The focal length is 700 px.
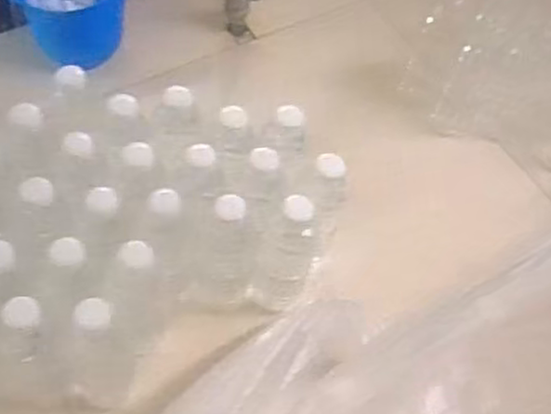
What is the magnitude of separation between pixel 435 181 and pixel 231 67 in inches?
12.51

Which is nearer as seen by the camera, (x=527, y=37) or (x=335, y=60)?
(x=527, y=37)

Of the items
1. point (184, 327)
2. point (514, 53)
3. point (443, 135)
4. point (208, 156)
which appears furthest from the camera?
point (443, 135)

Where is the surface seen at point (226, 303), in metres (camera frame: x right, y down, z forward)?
(-0.054, 0.104, 0.759)

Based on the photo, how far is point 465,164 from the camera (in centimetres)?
92.4

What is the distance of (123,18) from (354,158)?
0.365 meters

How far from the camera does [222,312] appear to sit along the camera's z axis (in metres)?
0.758

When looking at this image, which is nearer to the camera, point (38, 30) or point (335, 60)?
point (38, 30)

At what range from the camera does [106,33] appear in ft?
2.946

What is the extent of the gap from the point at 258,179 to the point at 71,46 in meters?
0.395

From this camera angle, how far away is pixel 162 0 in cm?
91.1

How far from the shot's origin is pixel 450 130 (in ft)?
3.016

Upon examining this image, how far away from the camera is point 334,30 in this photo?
958 millimetres

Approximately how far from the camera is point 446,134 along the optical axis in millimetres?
922

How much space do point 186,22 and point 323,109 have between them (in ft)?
0.731

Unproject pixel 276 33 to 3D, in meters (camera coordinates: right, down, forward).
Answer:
(0.001, -0.241, 0.967)

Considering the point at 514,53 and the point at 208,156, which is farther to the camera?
the point at 514,53

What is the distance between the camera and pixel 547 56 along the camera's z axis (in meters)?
0.820

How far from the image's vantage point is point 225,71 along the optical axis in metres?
0.975

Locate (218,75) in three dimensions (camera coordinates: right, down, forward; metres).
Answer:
(-0.079, -0.184, 0.974)

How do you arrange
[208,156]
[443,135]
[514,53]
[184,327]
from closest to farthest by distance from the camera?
[208,156] → [184,327] → [514,53] → [443,135]

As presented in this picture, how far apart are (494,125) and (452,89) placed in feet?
0.224

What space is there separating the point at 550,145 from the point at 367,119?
0.231 meters
